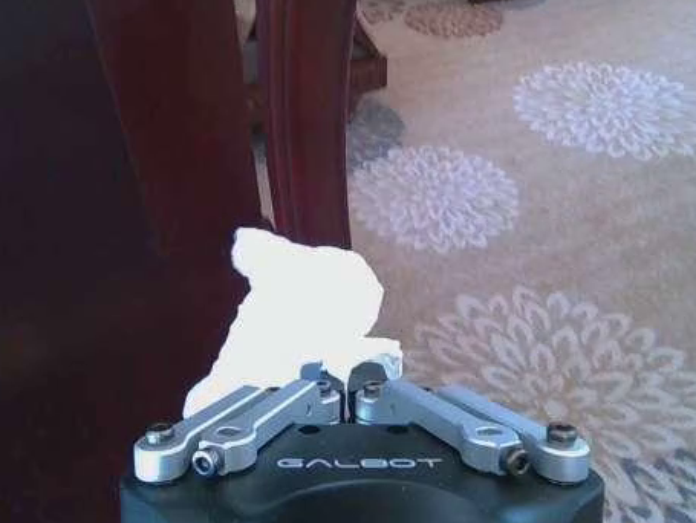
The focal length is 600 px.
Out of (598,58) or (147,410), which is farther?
(598,58)

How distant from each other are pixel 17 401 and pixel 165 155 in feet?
1.239

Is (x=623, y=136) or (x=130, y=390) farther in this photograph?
(x=623, y=136)

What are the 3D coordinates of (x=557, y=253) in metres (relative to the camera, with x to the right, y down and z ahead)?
(0.359, -0.016, 1.051)

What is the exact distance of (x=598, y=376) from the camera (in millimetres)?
868

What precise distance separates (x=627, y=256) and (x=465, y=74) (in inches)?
27.56

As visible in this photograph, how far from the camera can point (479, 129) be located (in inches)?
52.76

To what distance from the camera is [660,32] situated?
168.3 cm

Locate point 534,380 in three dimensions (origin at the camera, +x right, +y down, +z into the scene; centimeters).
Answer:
(26.1, 16.6, 86.4)

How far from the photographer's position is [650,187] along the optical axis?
1.180 metres

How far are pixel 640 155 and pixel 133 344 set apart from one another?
3.459 feet

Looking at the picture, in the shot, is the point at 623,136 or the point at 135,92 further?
the point at 623,136

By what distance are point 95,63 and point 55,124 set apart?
0.296ft

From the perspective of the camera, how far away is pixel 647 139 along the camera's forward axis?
4.249 feet

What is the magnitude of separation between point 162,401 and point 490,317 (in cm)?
50.3

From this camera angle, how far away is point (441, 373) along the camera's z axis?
2.863ft

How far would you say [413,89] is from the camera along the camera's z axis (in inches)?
58.14

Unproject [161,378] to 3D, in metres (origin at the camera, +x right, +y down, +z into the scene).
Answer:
(-0.246, 0.154, 0.781)

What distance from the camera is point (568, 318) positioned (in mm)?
945

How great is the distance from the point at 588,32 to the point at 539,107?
475mm

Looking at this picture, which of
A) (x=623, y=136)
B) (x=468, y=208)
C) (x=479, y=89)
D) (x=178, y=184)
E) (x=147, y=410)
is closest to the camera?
(x=147, y=410)

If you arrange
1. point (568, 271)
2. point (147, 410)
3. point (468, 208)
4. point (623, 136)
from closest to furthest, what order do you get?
1. point (147, 410)
2. point (568, 271)
3. point (468, 208)
4. point (623, 136)

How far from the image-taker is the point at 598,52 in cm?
159.8
